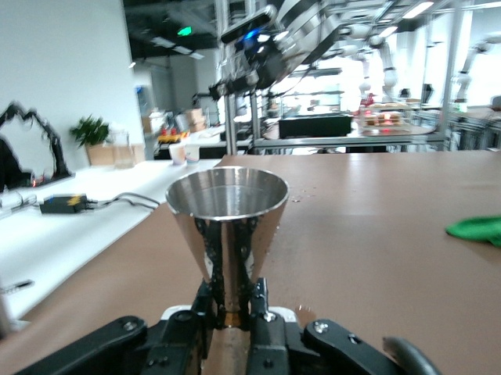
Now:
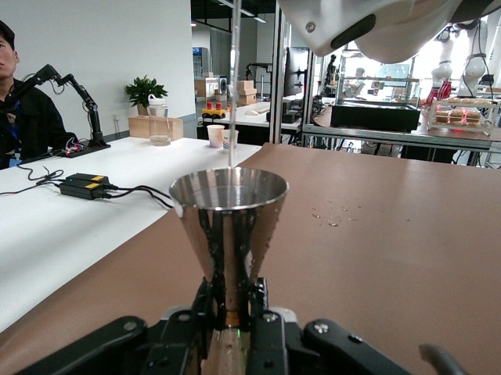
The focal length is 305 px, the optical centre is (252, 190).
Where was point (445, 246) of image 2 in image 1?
[384, 201]
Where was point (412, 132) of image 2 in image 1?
[349, 135]
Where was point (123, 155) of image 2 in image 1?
[91, 179]
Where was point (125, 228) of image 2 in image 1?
[116, 227]
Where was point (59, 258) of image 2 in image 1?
[63, 254]
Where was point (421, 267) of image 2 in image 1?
[368, 215]
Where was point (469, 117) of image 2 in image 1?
[392, 118]
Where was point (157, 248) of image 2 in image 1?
[153, 233]
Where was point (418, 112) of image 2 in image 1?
[350, 118]
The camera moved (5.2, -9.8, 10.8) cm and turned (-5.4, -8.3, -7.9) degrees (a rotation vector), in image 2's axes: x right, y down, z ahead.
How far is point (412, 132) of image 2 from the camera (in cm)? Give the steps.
Match in image 1: (349, 135)
Lens distortion: small
Without the rotation = (349, 135) rotated by (5.4, 8.3, 7.9) degrees = (412, 119)
Parallax in y = 119 − 132 = -13 px
Pixels from centre = 119 − 190 = -71 px
Depth = (focal length × move down − pixels from centre × move ahead) ÷ parallax = (305 × (-9.8) − (-71) × 10.8) ÷ (-13) = (-2989 − (-766.8)) ÷ (-13) = -2222.2 ÷ (-13) = 170.9 cm
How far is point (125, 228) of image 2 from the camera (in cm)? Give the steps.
Match in image 1: (116, 227)
Lens distortion: small
Without the rotation = (116, 227) rotated by (5.4, 8.3, 7.9) degrees = (165, 182)
Parallax in y = 182 − 228 = -46 px
Pixels from centre = 182 − 190 = -8 px
Depth = (focal length × move down − pixels from centre × move ahead) ÷ parallax = (305 × (-9.8) − (-8) × 10.8) ÷ (-46) = (-2989 − (-86.4)) ÷ (-46) = -2902.6 ÷ (-46) = 63.1 cm
